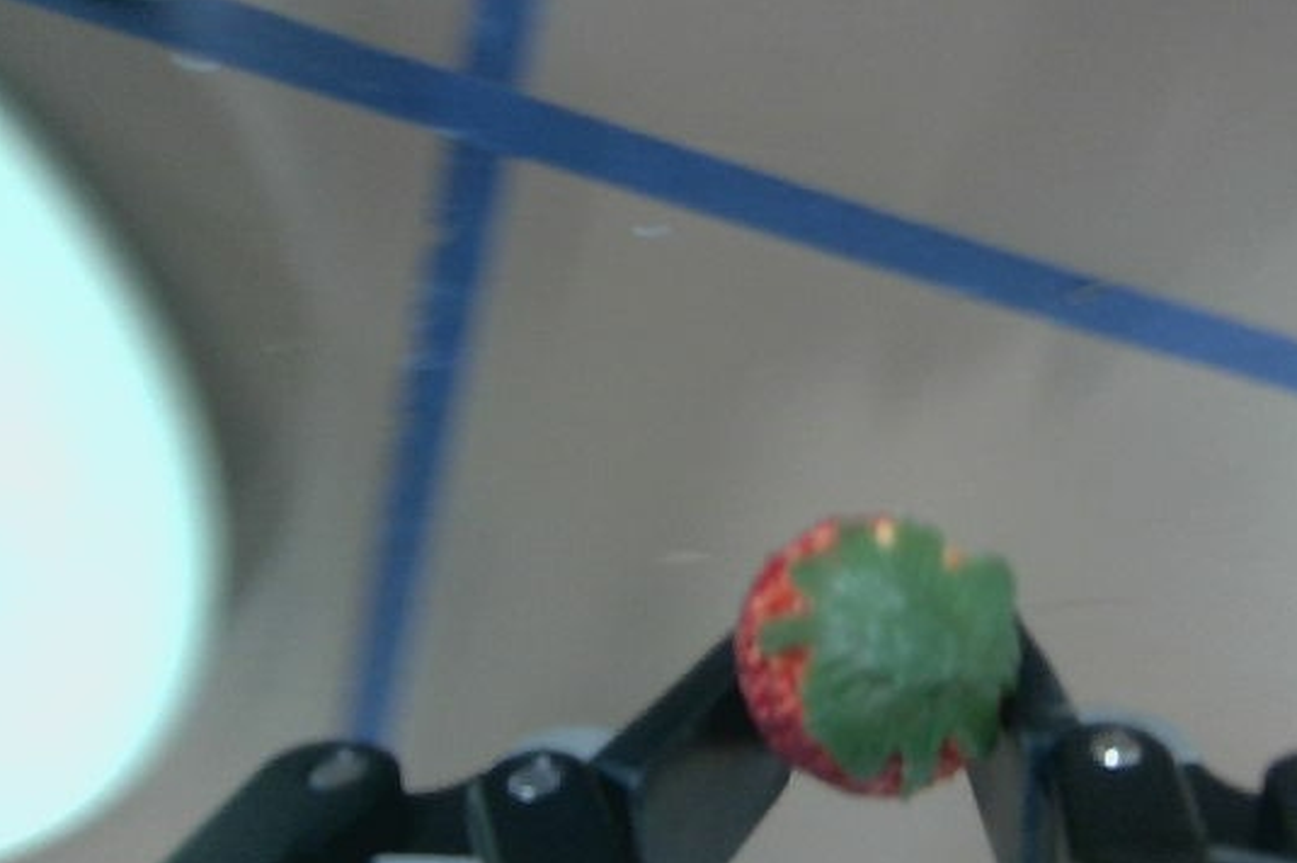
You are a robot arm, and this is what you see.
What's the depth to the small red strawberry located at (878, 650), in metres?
0.121

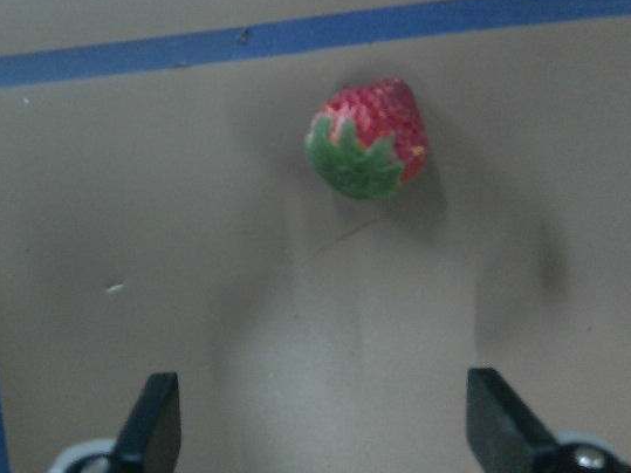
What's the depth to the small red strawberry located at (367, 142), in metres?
0.137

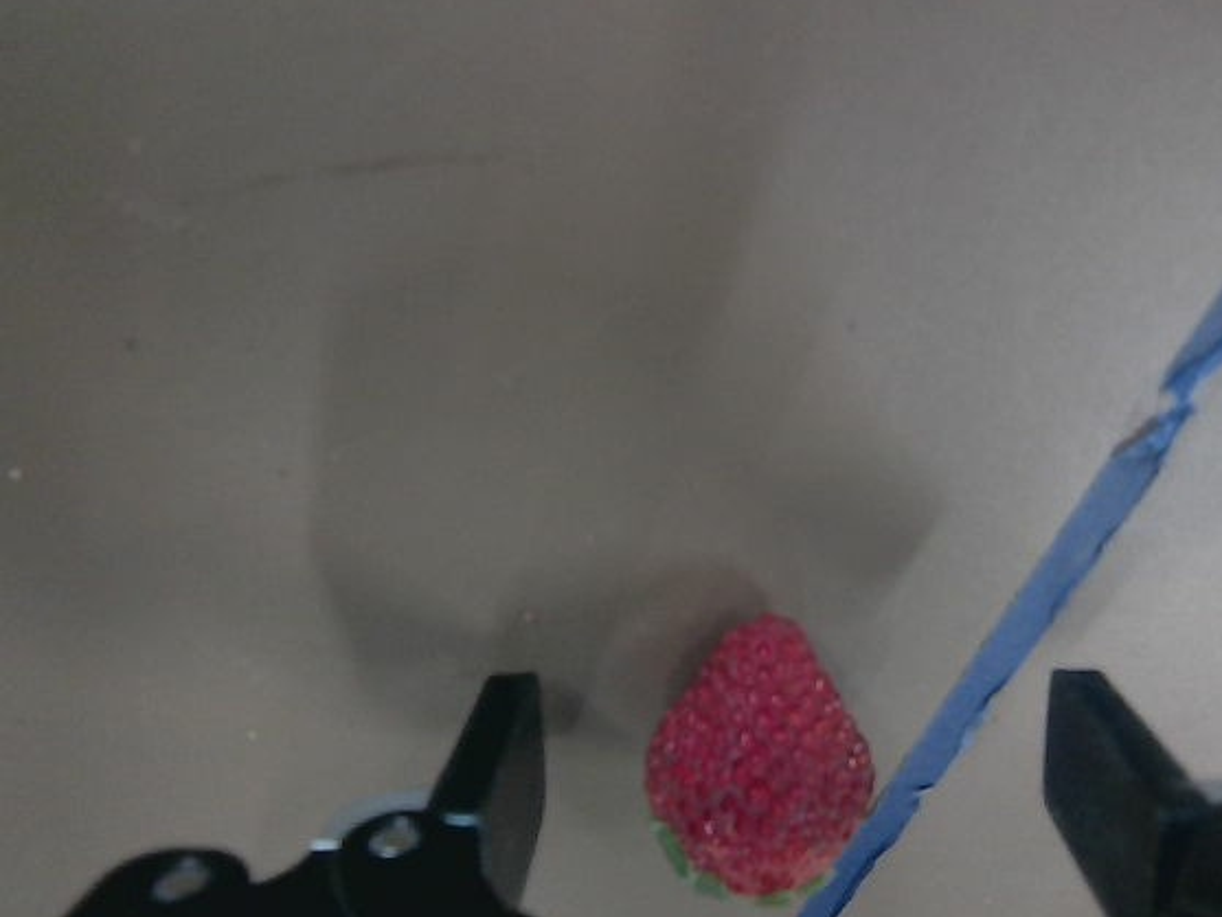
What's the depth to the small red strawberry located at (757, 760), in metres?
0.135

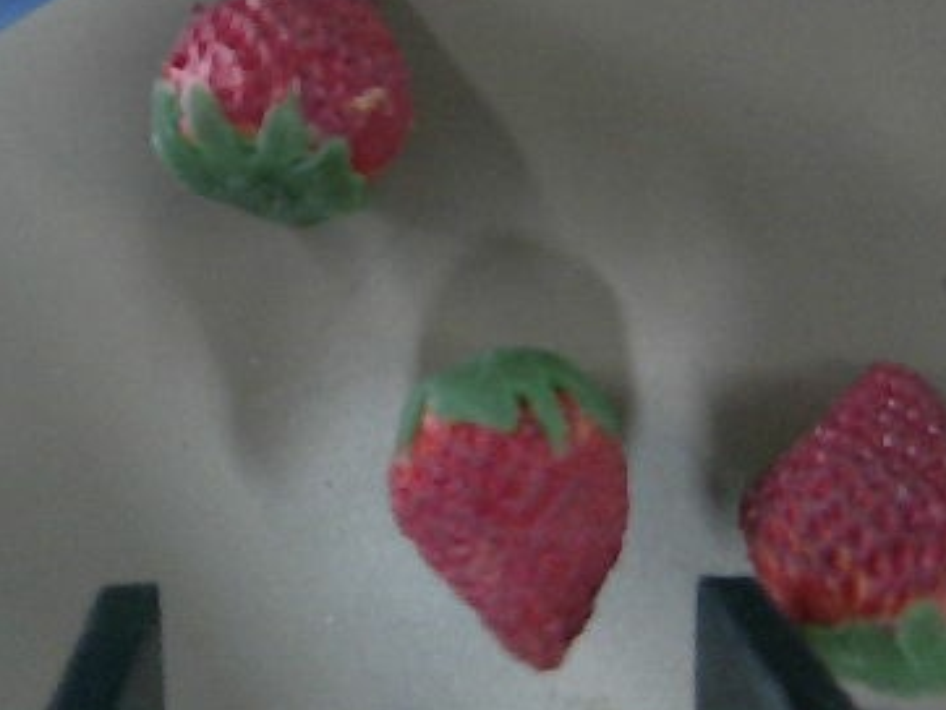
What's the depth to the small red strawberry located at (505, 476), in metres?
0.149

